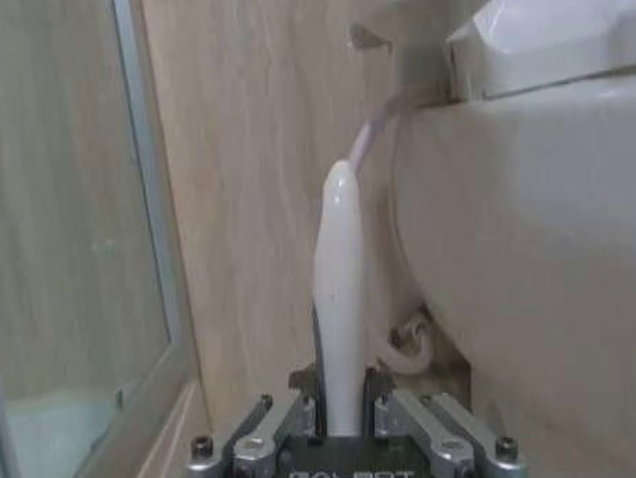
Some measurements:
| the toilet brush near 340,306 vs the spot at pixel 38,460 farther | the spot at pixel 38,460 |
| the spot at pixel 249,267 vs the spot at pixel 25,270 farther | the spot at pixel 249,267 |
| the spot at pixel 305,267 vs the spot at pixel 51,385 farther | the spot at pixel 305,267 |
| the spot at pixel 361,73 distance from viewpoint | 25.8 inches |
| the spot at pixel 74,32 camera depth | 24.1 inches |
